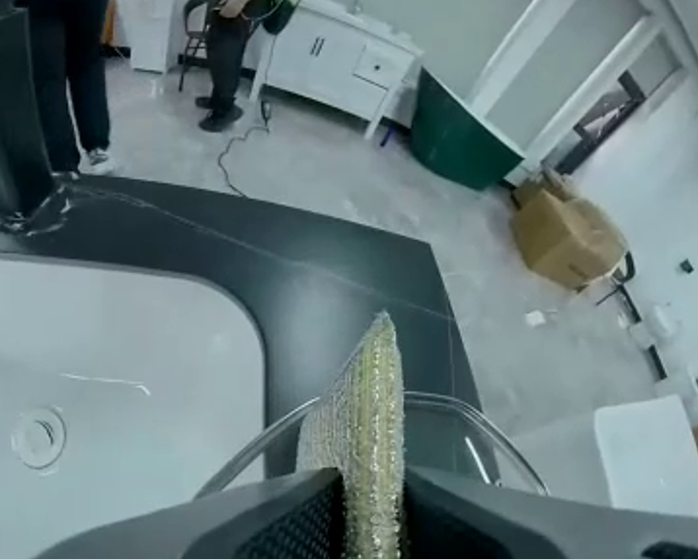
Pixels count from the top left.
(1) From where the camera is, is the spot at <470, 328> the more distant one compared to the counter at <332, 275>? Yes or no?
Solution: Yes
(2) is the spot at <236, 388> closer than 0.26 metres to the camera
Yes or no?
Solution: Yes
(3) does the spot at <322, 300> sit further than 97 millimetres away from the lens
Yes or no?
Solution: Yes
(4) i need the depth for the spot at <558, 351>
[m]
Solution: 1.740 metres
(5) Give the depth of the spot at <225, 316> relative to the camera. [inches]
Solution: 7.9 inches
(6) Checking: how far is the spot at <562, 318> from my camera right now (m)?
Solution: 2.039 metres
